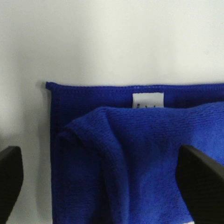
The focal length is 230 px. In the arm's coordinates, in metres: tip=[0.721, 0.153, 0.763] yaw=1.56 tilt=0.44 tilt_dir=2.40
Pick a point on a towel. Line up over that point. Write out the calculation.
Towel: pixel (138, 153)
Spot straight below the gripper: (97, 160)
Error right in the picture ≈ 0.023 m
Error up in the picture ≈ 0.003 m
Picture right, in the arm's axes = (cos(yaw), sin(yaw)) = (cos(1.56), sin(1.56)) = (0.011, 1.000)
Picture up, in the arm's axes = (-sin(yaw), cos(yaw)) = (-1.000, 0.011)
Move = error right × picture right + error up × picture up = 0.023 × (0.011, 1.000) + 0.003 × (-1.000, 0.011) = (-0.003, 0.023) m
Goal = tip + move = (0.721, 0.153) + (-0.003, 0.023) = (0.718, 0.176) m
Length of the move = √((-0.003)² + 0.023²) = 0.023 m
Lined up already (within 0.02 m)? 0.023 ≥ 0.02, so no
